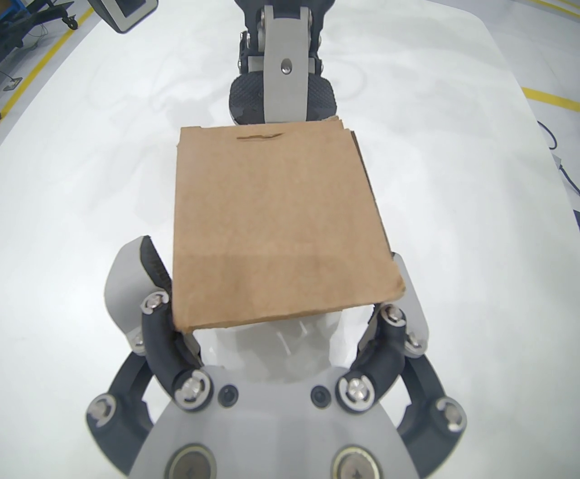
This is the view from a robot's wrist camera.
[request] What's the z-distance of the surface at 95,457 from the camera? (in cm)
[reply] 11.5 cm or so.
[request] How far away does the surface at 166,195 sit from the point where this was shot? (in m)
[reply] It's roughly 0.179 m from the lens.
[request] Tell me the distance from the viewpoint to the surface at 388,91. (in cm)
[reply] I'd say 22.7 cm.
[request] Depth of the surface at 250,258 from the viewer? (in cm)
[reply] Depth: 7.6 cm.
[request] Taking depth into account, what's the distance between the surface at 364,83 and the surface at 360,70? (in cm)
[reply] roughly 2.2 cm
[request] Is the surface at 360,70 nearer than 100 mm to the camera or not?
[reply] no
